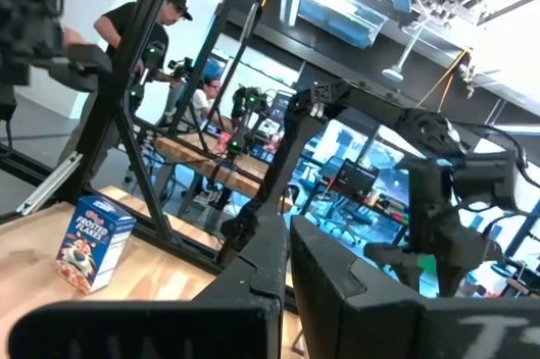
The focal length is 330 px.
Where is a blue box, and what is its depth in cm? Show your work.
Pixel: (94, 243)
Opposite edges: (74, 286), (110, 201)
Apparent span = sqrt((110 - 74)^2 + (286 - 201)^2) = 92 px
Actual span: about 13.2 cm
Depth = focal length * actual span / apparent span = 330 * 13.2 / 92 = 47.3 cm
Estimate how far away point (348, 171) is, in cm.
389.4
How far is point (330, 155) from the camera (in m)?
3.967
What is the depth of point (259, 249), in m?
0.079
